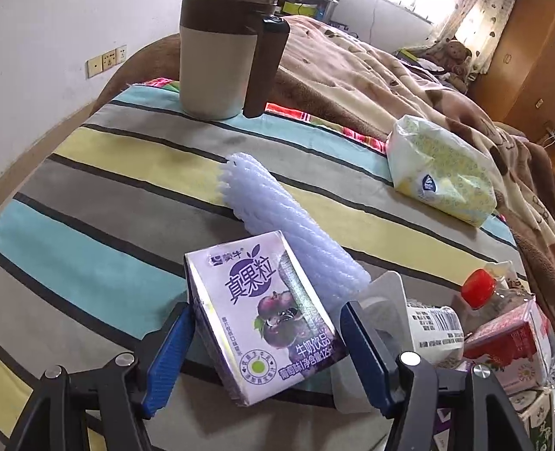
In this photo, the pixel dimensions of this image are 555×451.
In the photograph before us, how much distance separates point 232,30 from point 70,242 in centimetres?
19.0

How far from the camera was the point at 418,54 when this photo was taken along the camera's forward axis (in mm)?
1705

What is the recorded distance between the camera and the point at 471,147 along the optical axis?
23.5 cm

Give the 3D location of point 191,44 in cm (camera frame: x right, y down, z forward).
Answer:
(-7.1, -15.4, 17.8)

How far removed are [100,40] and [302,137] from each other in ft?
3.77

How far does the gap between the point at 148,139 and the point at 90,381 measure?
201 mm

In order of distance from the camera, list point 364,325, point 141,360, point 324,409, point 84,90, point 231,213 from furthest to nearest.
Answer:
point 84,90 → point 231,213 → point 324,409 → point 364,325 → point 141,360

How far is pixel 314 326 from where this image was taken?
0.338 feet

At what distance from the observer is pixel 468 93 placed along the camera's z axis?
1772 mm

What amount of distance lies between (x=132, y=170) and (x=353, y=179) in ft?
0.63

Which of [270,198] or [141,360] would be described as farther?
[270,198]

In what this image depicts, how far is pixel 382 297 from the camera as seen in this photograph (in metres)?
0.11

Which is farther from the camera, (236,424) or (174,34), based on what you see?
(174,34)

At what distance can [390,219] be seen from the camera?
219 millimetres

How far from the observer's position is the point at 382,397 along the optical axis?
2.49 inches

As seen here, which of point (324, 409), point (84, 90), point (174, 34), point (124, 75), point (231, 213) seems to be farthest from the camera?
point (84, 90)

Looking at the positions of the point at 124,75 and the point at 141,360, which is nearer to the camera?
the point at 141,360

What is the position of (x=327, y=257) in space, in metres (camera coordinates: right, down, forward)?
(0.026, 0.016, 0.135)

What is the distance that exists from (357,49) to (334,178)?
3.188ft

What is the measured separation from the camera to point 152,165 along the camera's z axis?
0.615ft

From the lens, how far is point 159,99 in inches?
9.77

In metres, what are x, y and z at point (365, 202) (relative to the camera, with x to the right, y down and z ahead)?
(0.076, -0.020, 0.222)

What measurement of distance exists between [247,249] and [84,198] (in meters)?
0.14
